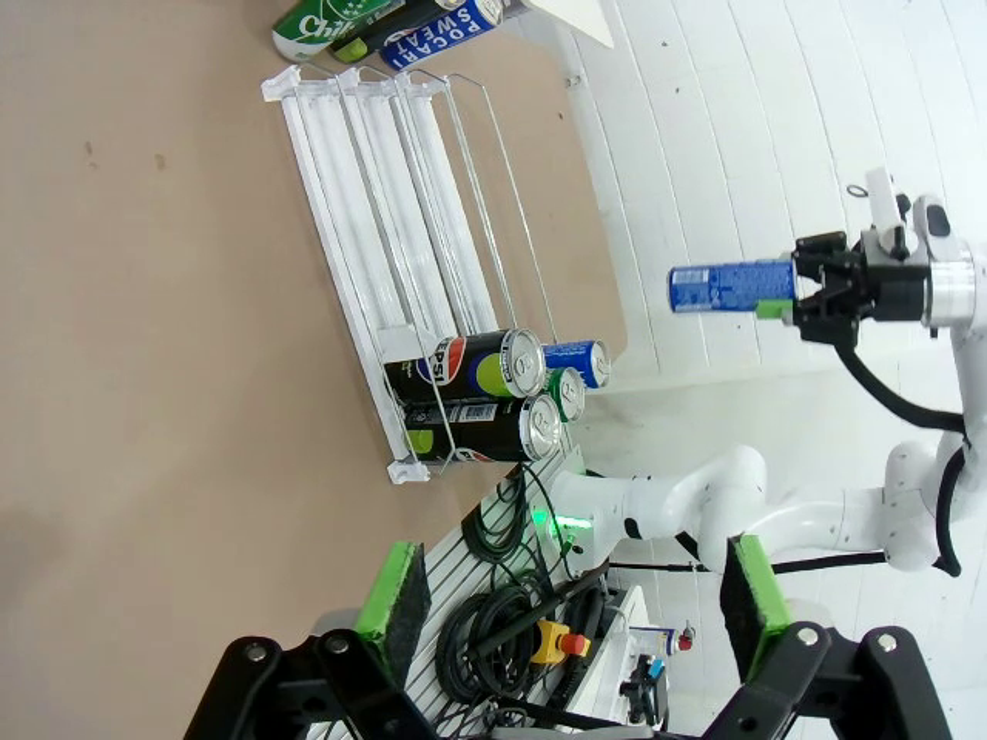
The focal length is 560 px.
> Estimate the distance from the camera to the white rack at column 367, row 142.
0.500 m
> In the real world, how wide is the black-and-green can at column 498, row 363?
0.051 m
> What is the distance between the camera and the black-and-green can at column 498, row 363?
0.419 m
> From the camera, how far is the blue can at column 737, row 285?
0.506 m
